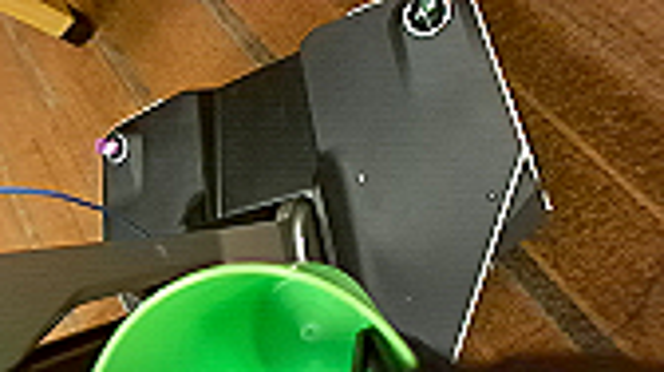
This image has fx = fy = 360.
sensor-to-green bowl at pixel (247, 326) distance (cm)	17.4
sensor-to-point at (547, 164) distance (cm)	63.1
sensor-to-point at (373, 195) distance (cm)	42.3
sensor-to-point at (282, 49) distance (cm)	83.1
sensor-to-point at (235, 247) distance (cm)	30.6
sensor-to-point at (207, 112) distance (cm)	58.0
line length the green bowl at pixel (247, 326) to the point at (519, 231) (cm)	32.1
